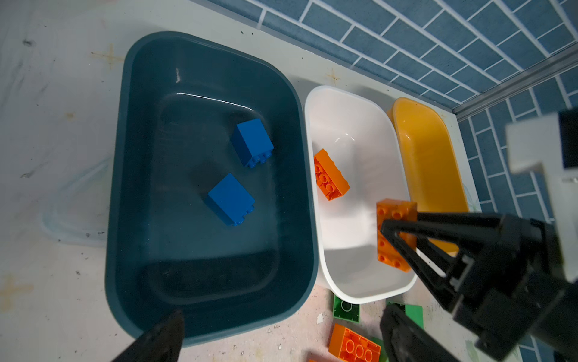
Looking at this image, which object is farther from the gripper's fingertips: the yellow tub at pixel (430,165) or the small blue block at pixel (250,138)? The yellow tub
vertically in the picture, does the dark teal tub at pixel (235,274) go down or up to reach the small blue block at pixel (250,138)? Up
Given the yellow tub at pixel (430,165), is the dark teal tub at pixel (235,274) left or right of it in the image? Left
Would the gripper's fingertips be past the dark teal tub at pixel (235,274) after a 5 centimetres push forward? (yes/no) No
